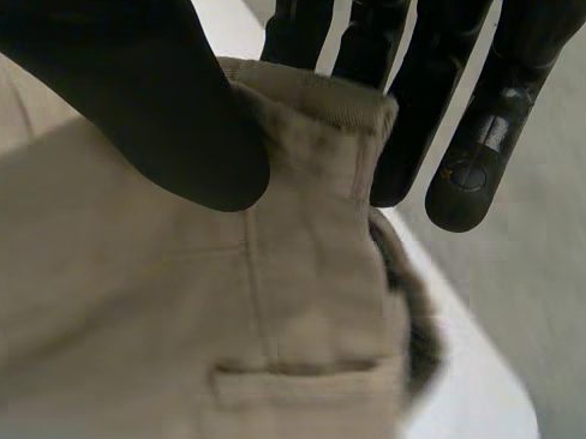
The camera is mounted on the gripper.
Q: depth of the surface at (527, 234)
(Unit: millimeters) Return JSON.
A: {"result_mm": 597}
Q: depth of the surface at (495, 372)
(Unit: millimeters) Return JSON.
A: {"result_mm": 596}
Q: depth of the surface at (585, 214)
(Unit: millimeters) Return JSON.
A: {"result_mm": 560}
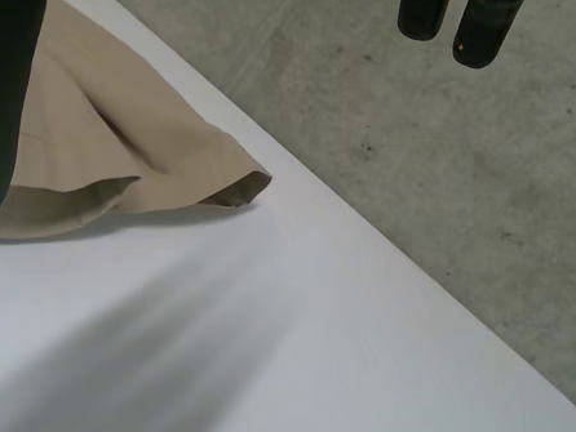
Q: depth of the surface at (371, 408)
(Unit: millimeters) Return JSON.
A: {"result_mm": 418}
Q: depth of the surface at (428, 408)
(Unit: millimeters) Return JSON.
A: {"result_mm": 464}
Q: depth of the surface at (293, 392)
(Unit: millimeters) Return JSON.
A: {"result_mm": 382}
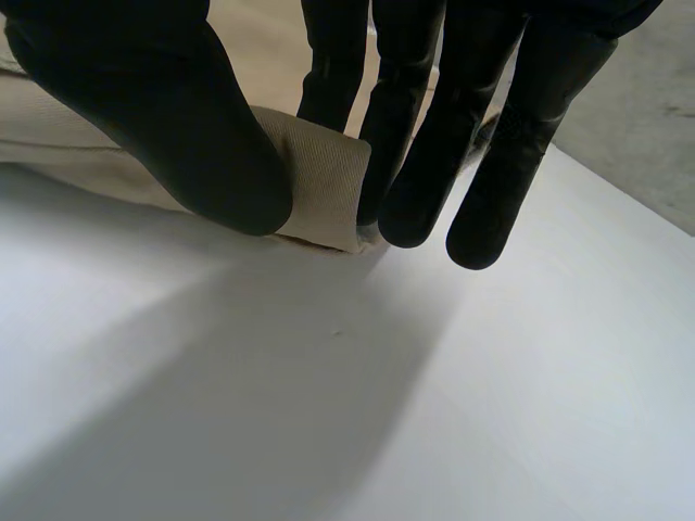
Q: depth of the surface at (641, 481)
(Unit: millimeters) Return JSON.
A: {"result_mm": 218}
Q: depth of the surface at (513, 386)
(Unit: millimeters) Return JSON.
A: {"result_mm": 223}
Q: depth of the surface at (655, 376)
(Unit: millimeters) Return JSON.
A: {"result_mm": 275}
